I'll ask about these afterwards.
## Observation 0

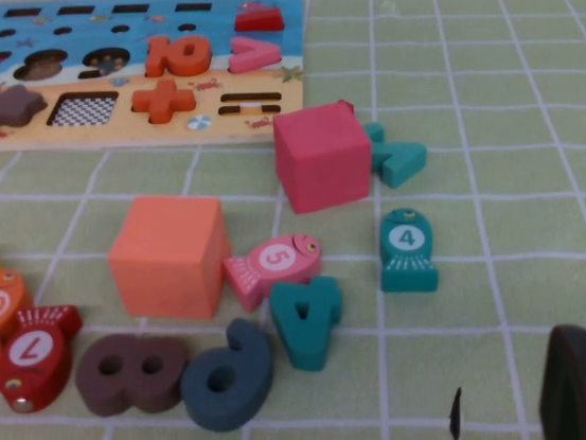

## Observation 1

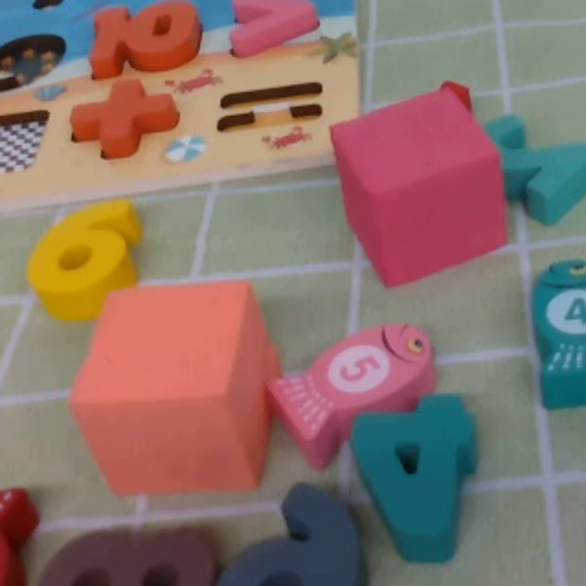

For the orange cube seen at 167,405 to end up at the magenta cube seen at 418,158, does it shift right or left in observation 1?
right
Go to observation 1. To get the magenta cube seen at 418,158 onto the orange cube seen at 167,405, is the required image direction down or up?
down
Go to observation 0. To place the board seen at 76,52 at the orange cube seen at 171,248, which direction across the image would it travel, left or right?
right
